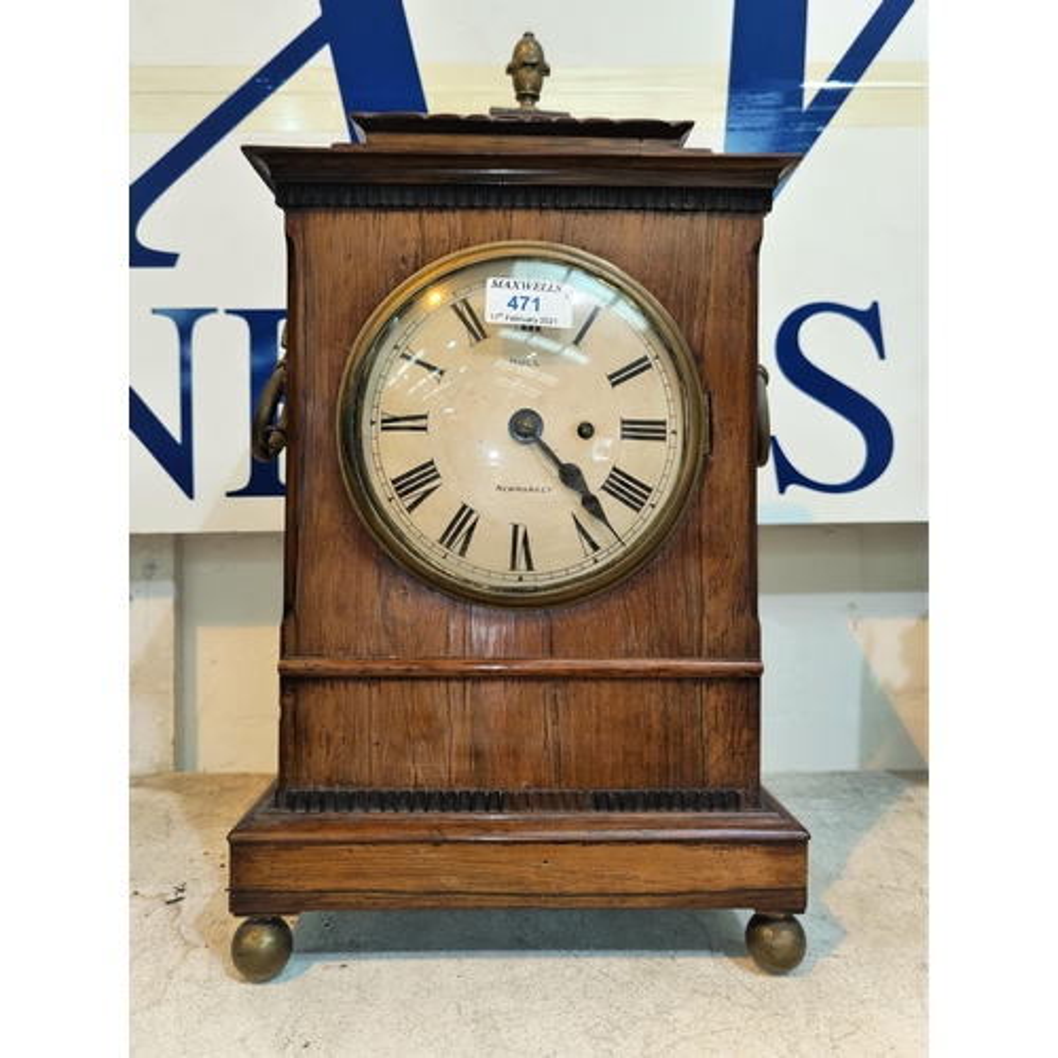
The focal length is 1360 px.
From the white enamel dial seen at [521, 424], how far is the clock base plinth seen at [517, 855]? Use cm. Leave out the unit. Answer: 21
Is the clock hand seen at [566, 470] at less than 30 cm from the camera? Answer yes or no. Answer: no
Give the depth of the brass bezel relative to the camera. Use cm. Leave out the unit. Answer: 68
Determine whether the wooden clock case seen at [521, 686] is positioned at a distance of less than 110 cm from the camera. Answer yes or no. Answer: yes
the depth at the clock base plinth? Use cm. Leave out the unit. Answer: 67
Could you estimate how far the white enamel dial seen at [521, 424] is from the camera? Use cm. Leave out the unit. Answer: 68
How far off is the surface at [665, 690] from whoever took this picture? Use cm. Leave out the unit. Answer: 69
